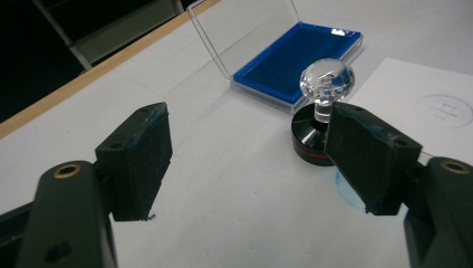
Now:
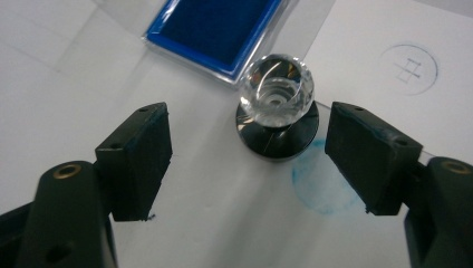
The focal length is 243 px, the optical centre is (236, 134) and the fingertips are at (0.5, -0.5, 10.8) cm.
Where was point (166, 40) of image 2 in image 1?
[246, 80]
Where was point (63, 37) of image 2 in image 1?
[174, 80]
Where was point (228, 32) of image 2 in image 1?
[292, 78]
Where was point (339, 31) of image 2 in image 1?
[381, 84]
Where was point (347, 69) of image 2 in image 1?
[387, 107]
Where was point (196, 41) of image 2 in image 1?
[269, 81]
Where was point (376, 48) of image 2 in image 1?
[413, 96]
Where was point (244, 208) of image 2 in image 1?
[288, 199]
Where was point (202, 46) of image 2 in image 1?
[272, 84]
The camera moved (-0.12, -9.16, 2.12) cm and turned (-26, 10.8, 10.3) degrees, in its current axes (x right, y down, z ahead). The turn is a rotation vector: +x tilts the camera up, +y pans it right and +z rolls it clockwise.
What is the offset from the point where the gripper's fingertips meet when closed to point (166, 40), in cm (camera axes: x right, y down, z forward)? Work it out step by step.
Same point in image 1: (246, 80)
Lens distortion: small
Corrected for the turn = (246, 80) rotated by (26, -10.8, -10.3) degrees = (172, -58)
Parallax in y = -58 − 40 = -98 px
Pixels from centre = -58 − 134 = -192 px
Depth = (focal length × move down − pixels from centre × move ahead) / parallax = (243 × (-9.16) − (-192) × 2.12) / (-98) = (-2225.88 − (-407.04)) / (-98) = -1818.84 / (-98) = 18.6 cm
Right of the camera = (x − centre x) × depth / focal length = (166 − 236) × 18.6 / 243 = -5.4 cm
Down from the camera = (y − centre y) × depth / focal length = (40 − 134) × 18.6 / 243 = -7.2 cm
From the fingertips = (right, down, depth) − fingertips = (-5.4, -7.2, 18.6) − (0.5, -0.5, 10.8) = (-5.9, -6.7, 7.8) cm
Would the fingertips close on that exact spot? no
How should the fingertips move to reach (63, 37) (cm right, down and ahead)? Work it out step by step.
Same point in image 1: (174, 80)
Lens distortion: small
Corrected for the turn = (174, 80) rotated by (26, -10.8, -10.3) degrees = (75, -48)
Parallax in y = -48 − 37 = -85 px
Pixels from centre = -48 − 134 = -182 px
Depth = (focal length × move down − pixels from centre × move ahead) / parallax = (243 × (-9.16) − (-182) × 2.12) / (-85) = (-2225.88 − (-385.84)) / (-85) = -1840.04 / (-85) = 21.6 cm
Right of the camera ≈ -15.6 cm
Down from the camera ≈ -8.7 cm
From the fingertips = (right, down, depth) − fingertips = (-15.6, -8.7, 21.6) − (0.5, -0.5, 10.8) = (-16.1, -8.2, 10.8) cm
Would the fingertips close on that exact spot? no
